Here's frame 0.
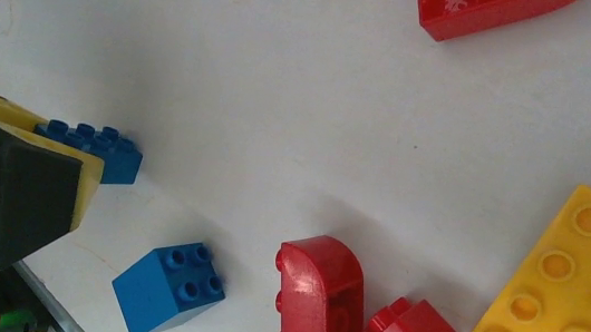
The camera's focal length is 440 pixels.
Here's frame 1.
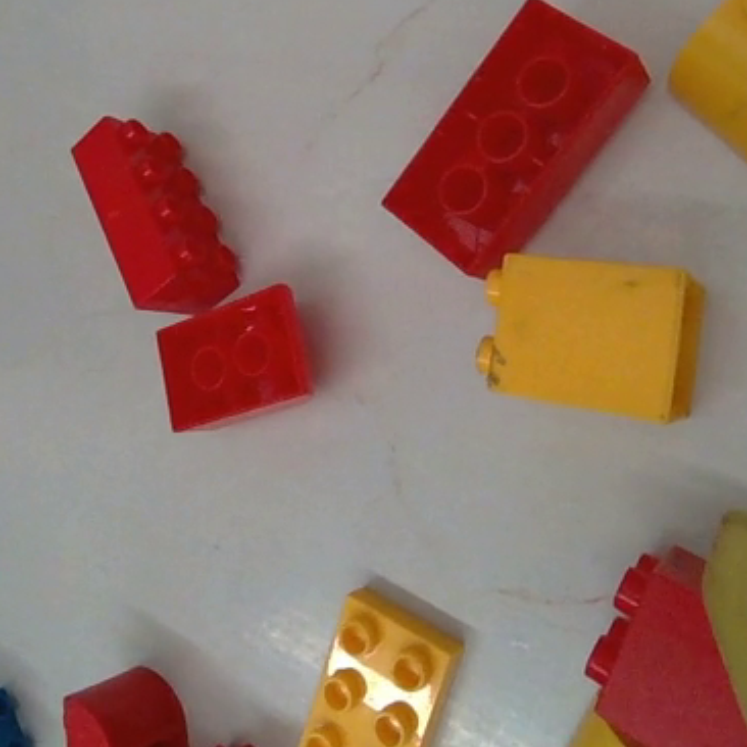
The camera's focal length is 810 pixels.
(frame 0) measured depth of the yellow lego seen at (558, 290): 0.129 m
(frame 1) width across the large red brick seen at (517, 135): 0.037 m
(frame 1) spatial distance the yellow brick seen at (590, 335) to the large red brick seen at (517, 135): 0.055 m
